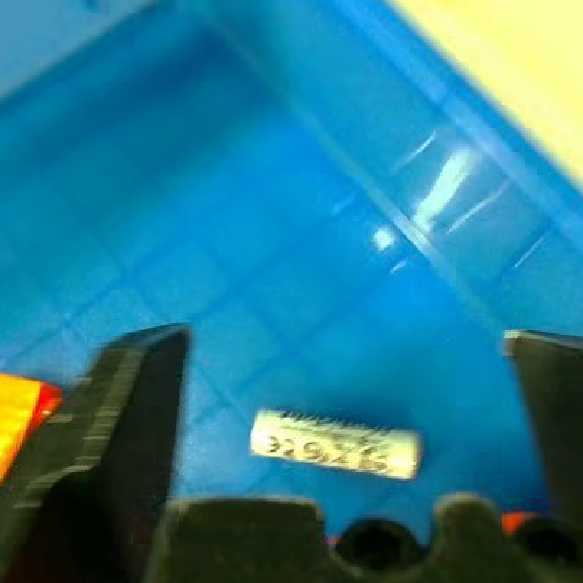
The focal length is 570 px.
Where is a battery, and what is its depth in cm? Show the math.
Position in the image: (319, 440)
Endpoints: (251, 430), (419, 457)
Apparent span = √((419 - 251)² + (457 - 430)²) = 170 px
True span ≈ 4.9 cm
Distance = focal length · true span / apparent span = 570 · 4.9 / 170 = 16.4 cm
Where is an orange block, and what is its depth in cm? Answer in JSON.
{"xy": [7, 407], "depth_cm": 16.1}
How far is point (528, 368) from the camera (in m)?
0.098
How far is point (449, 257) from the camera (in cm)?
18.5
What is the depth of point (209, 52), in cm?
21.0
